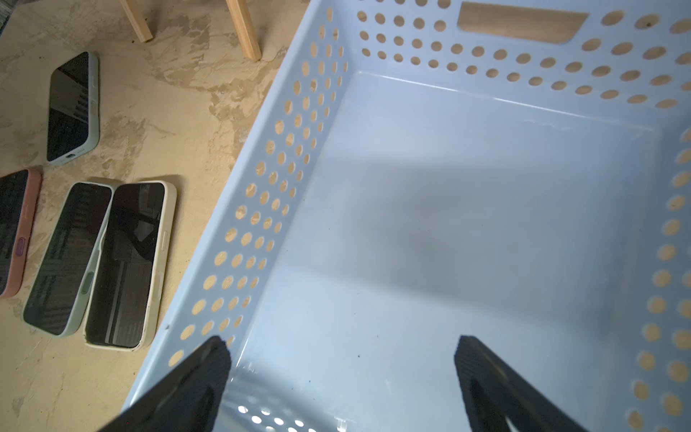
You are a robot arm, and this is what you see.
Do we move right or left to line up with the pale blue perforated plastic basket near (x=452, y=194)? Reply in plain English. For alignment with the pale blue perforated plastic basket near (x=452, y=194), the direction of travel is right.
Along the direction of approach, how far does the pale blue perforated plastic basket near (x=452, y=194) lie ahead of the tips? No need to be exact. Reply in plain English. Only counting the approach direction, the pale blue perforated plastic basket near (x=452, y=194) is forward of the fingertip plane by 12 cm.
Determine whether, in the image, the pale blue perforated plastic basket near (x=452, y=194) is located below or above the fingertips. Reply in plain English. In the image, the pale blue perforated plastic basket near (x=452, y=194) is above the fingertips.
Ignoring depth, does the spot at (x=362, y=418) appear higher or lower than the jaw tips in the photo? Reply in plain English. The spot at (x=362, y=418) is lower in the photo.
